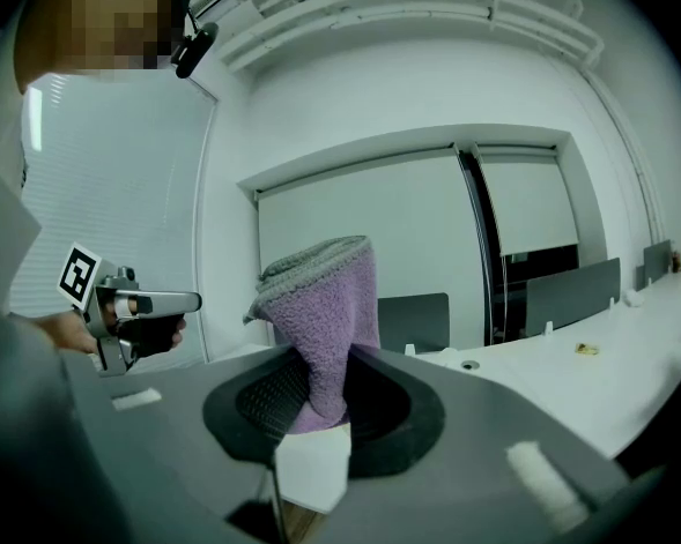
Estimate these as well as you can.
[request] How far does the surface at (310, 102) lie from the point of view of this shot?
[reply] Somewhere near 84.3 cm.
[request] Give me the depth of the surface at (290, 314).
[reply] Around 8.3 cm.
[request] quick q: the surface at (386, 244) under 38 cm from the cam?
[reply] no
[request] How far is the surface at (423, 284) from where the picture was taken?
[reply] I'd say 84.9 cm.
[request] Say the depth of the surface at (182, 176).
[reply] It's 63.5 cm away.
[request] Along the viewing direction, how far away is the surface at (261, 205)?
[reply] It's 110.0 cm away.
